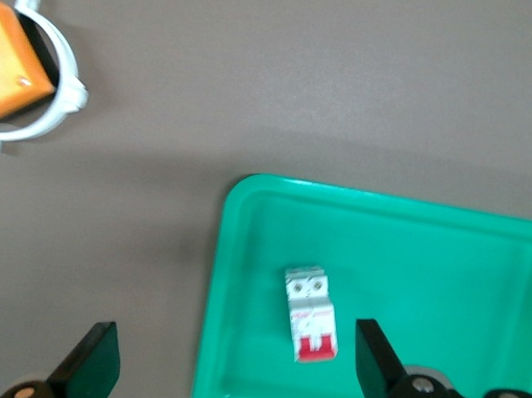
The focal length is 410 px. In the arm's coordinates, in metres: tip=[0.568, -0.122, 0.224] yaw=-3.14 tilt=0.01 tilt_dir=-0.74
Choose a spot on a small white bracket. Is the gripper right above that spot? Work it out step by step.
Small white bracket: pixel (71, 95)
Where the gripper would land: (251, 218)
Gap right in the picture ≈ -0.161 m
Gap up in the picture ≈ 0.116 m
Picture right, in the arm's axes = (cos(yaw), sin(yaw)) = (cos(-3.14), sin(-3.14)) = (-1.000, -0.002)
Picture up, in the arm's axes = (-sin(yaw), cos(yaw)) = (0.002, -1.000)
Move = gap right × picture right + gap up × picture up = -0.161 × (-1.000, -0.002) + 0.116 × (0.002, -1.000) = (0.161, -0.116) m
New position = tip + move = (0.568, -0.122) + (0.161, -0.116) = (0.729, -0.238) m
Distance to move = √(0.161² + (-0.116)²) = 0.198 m
Lined up (within 0.02 m)? 0.198 ≥ 0.02, so no
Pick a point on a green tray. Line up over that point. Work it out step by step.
Green tray: pixel (465, 289)
Where the gripper would land: (251, 218)
Gap right in the picture ≈ 0.210 m
Gap up in the picture ≈ -0.074 m
Picture right, in the arm's axes = (cos(yaw), sin(yaw)) = (cos(-3.14), sin(-3.14)) = (-1.000, -0.002)
Picture up, in the arm's axes = (-sin(yaw), cos(yaw)) = (0.002, -1.000)
Move = gap right × picture right + gap up × picture up = 0.210 × (-1.000, -0.002) + (-0.074) × (0.002, -1.000) = (-0.210, 0.074) m
New position = tip + move = (0.568, -0.122) + (-0.210, 0.074) = (0.358, -0.048) m
Distance to move = √((-0.210)² + 0.074²) = 0.223 m
Lined up before the move (within 0.02 m)? 0.223 ≥ 0.02, so no
